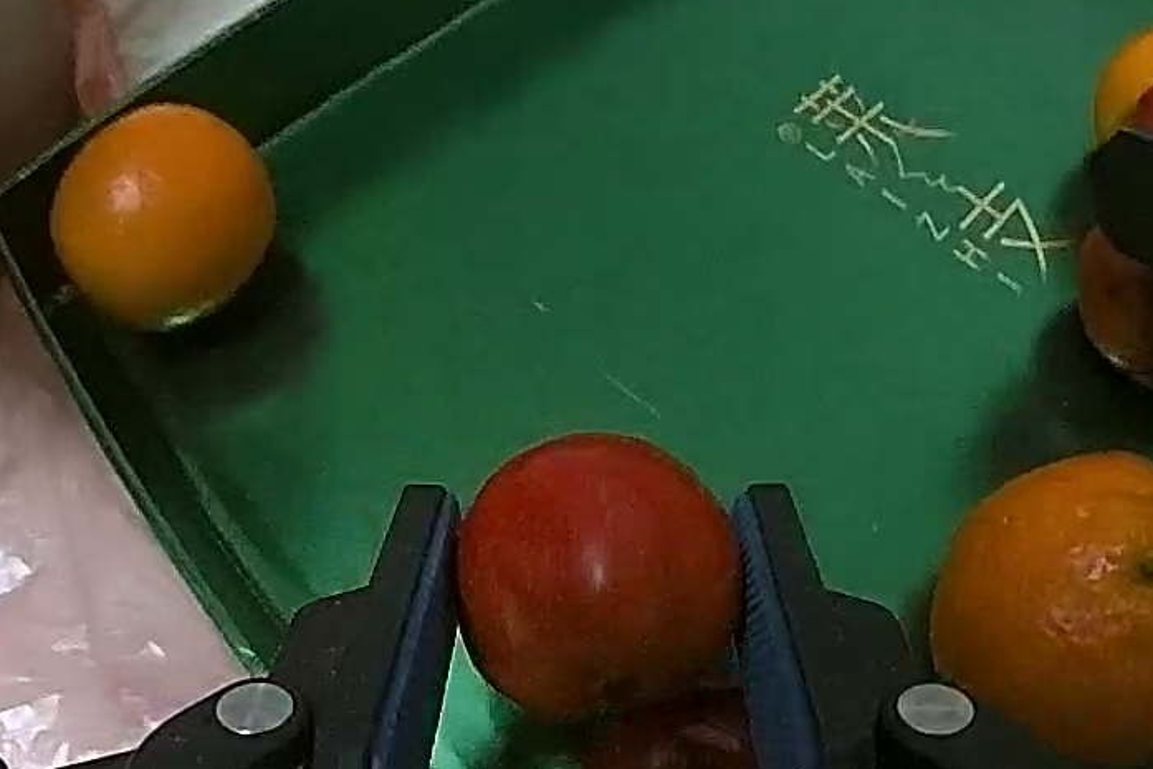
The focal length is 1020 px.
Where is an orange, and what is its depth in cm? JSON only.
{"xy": [1090, 589], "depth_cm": 10.6}
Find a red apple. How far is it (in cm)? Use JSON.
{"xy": [594, 544], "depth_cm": 10.0}
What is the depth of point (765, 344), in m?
0.172
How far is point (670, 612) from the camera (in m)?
0.099
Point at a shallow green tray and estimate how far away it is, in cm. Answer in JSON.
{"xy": [677, 134], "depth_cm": 20.2}
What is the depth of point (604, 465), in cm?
10.7
